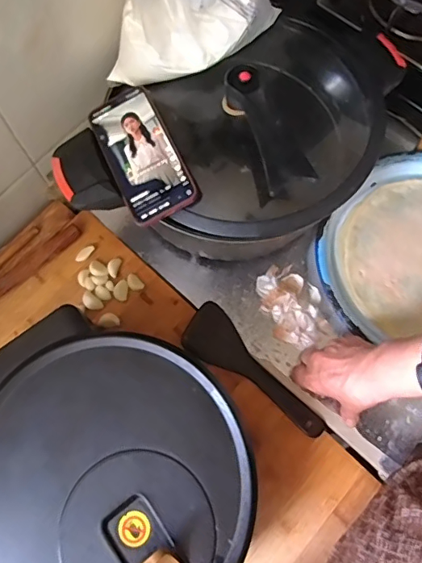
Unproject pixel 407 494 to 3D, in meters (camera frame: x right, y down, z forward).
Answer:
(0.160, 0.173, 0.410)

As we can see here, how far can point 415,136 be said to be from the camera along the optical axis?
2.453 feet

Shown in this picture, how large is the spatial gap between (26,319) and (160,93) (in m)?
0.35

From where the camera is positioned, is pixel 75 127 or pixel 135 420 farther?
pixel 75 127

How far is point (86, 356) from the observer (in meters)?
0.51

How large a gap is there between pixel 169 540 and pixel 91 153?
0.41 meters

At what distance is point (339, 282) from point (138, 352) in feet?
0.99

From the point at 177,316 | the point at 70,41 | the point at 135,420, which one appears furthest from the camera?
the point at 177,316

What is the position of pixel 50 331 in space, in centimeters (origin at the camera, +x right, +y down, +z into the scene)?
(-17.7, 5.4, 52.6)

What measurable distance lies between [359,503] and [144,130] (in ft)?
1.66

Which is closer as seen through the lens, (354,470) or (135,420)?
(135,420)

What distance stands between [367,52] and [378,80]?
0.122 feet

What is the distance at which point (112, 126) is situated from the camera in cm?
55.1

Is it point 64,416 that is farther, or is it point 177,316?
point 177,316

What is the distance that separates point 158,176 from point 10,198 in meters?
0.27

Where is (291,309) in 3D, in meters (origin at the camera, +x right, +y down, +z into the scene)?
(0.105, 0.036, 0.640)

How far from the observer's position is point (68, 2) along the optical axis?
50.9 centimetres

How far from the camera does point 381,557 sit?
0.39 meters

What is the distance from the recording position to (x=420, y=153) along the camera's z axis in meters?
0.70

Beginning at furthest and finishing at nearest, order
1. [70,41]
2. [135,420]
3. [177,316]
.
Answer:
[177,316] → [70,41] → [135,420]

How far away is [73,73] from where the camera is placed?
593 mm

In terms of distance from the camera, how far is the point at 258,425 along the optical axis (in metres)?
0.61

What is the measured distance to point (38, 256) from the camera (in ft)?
2.18
